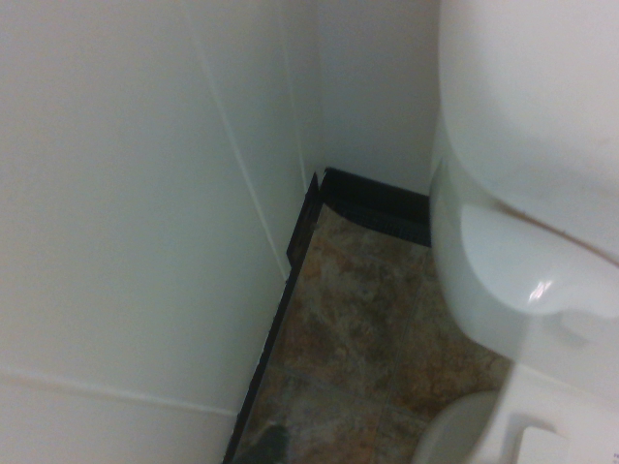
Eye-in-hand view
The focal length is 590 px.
1. Find the depth of pixel (417,259). A rough figure will do.
Estimated at 45 inches.
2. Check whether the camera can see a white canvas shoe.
No.
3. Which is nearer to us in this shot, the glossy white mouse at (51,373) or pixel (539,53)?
I don't see any glossy white mouse in this image.
4. Find a dark baseboard and give the pixel.
(374,202)
5. how far away is pixel (336,382) from pixel (453,98)
A rough figure will do.
Roughly 35 inches.
